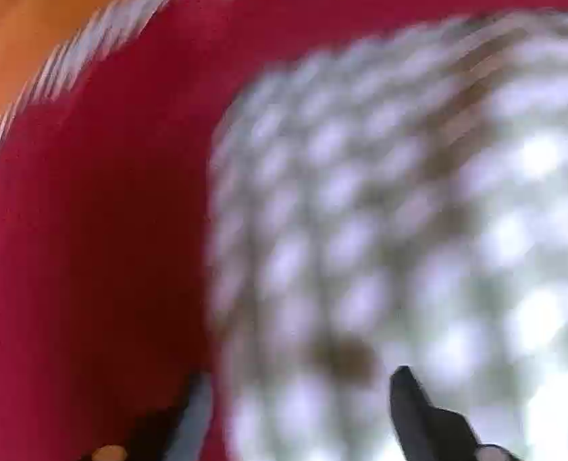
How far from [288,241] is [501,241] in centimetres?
9.6

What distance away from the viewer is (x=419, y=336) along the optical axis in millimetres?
147

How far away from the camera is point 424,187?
178 millimetres

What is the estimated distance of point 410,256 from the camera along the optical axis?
0.166 m

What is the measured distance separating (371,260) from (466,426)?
9.7cm

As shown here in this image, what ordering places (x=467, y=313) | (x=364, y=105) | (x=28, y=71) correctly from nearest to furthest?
(x=467, y=313) → (x=364, y=105) → (x=28, y=71)

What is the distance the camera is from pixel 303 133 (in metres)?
0.226

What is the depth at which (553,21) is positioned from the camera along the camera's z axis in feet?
0.628

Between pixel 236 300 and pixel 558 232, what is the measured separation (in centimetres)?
14.5

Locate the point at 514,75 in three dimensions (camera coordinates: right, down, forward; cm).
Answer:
(11.9, -8.5, 18.2)

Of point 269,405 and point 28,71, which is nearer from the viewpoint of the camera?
point 269,405

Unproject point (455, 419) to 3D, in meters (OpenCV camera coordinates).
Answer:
(0.040, 0.043, 0.084)

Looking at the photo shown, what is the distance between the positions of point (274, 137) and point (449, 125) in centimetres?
9.7

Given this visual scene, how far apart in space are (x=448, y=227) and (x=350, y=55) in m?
0.139

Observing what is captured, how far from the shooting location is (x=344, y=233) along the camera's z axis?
18.5cm

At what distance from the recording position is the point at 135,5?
475 millimetres

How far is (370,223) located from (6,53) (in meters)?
0.635

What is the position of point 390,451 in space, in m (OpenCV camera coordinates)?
(0.039, 0.080, 0.132)

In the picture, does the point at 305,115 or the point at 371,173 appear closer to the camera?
the point at 371,173

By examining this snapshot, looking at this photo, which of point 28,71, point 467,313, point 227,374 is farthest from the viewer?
point 28,71

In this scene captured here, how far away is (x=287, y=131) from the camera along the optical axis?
23.3 cm

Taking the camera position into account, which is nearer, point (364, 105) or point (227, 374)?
point (227, 374)

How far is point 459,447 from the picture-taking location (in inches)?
2.92
